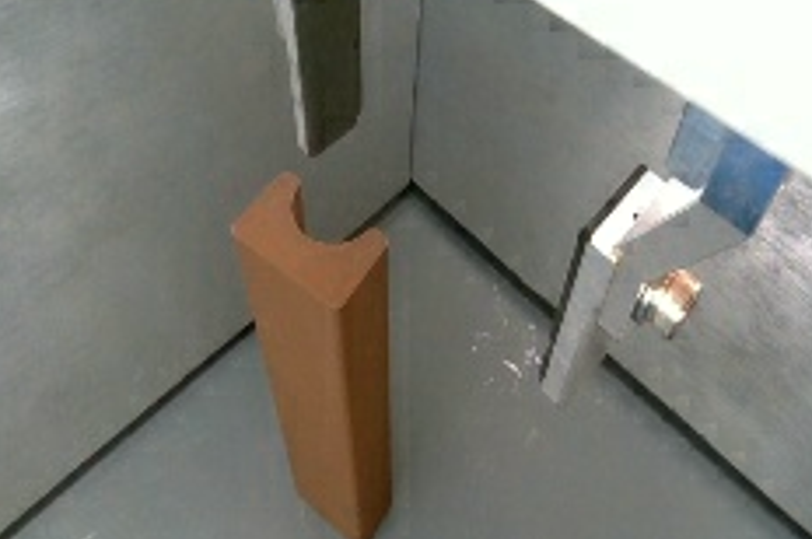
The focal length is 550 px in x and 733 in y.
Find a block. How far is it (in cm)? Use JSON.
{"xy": [320, 309], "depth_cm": 17.4}
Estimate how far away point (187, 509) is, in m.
0.299
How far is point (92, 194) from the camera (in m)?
0.302
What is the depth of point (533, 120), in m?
0.361
